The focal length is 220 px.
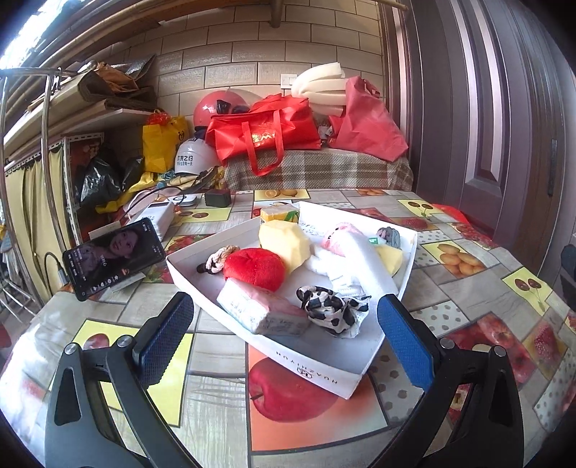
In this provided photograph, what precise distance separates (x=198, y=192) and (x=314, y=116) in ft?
1.936

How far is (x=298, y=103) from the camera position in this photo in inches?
27.66

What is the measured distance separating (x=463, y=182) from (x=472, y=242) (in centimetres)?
50.5

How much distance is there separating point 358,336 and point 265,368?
3.68 inches

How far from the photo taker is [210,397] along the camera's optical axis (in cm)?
13.5

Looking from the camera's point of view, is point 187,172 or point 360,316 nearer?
point 360,316

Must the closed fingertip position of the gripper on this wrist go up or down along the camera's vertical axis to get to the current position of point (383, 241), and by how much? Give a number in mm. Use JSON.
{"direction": "up", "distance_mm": 27}

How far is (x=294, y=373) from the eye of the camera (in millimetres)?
162

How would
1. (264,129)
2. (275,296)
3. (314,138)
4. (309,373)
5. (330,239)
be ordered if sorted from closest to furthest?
1. (309,373)
2. (275,296)
3. (330,239)
4. (264,129)
5. (314,138)

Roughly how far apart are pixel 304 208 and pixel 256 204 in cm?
18.6

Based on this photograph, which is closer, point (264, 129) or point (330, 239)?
point (330, 239)

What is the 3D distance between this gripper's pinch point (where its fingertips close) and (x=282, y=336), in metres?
0.067

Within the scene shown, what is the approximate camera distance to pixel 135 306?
21.8 cm

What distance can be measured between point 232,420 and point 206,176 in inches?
33.50

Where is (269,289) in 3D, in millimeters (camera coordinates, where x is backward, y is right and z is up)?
(-227, -16, -56)

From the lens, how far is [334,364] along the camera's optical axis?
165 millimetres

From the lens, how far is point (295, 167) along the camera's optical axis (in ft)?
2.550

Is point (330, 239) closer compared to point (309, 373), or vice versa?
point (309, 373)

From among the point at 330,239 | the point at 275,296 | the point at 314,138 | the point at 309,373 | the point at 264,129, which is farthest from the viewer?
the point at 314,138

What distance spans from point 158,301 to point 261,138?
2.088ft

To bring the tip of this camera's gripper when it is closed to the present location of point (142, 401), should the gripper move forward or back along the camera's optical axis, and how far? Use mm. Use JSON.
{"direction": "back", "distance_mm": 93}

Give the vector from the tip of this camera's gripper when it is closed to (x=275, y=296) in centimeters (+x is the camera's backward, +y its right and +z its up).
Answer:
(-4.8, -0.7, -1.5)

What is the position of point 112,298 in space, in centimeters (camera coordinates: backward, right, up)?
(-22.3, -23.1, -8.4)

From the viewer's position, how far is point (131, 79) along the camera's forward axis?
63.0 centimetres

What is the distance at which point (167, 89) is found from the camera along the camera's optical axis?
0.864 metres

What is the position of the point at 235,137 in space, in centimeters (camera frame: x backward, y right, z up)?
(-70.9, -17.2, 34.4)

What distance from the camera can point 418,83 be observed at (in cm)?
63.1
